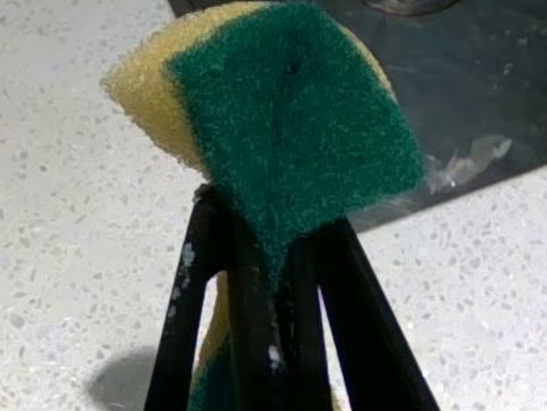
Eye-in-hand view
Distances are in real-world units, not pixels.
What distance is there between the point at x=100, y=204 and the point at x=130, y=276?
The estimated distance from the point at x=130, y=276 to the point at x=100, y=204 is 3.2 cm.

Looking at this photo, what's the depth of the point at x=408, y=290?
Along the camera's viewing axis, the point at x=408, y=290 is 33.0 cm out.

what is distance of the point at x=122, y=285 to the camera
The point at x=122, y=285 appears at a camera distance of 32.2 cm.

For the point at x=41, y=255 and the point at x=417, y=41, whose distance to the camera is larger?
Seen from the camera, of the point at x=41, y=255 and the point at x=417, y=41 the further one is the point at x=417, y=41.

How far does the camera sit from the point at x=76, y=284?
The point at x=76, y=284 has a depth from the camera of 32.0 cm.

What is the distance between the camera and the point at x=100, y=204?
The depth at the point at x=100, y=204 is 33.3 cm.

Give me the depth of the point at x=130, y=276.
In camera coordinates, the point at x=130, y=276 has a depth of 32.4 cm.

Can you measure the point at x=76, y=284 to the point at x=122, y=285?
distance from the point at x=76, y=284 to the point at x=122, y=285 is roughly 1.8 cm

